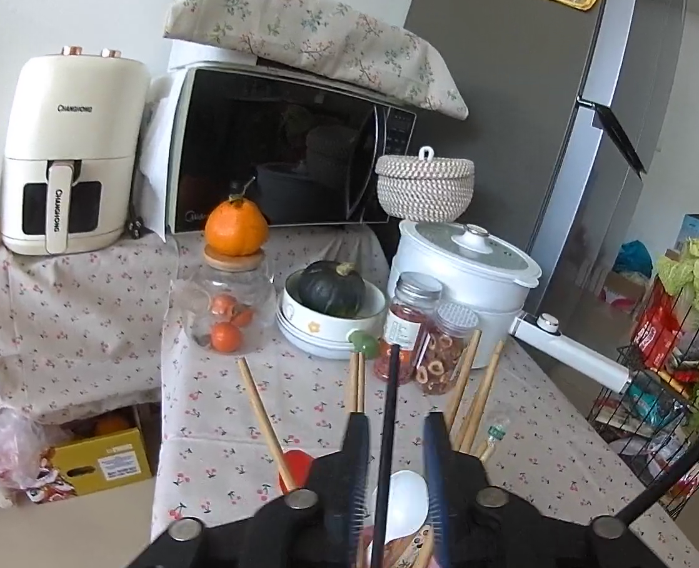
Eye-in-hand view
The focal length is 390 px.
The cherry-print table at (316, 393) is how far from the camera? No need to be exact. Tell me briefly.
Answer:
Roughly 47 centimeters from the viewpoint.
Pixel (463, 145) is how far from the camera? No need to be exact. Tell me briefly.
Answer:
Roughly 85 centimeters from the viewpoint.
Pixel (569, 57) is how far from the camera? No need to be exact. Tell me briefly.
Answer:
Roughly 62 centimeters from the viewpoint.
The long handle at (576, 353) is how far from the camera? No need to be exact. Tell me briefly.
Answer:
Roughly 50 centimeters from the viewpoint.
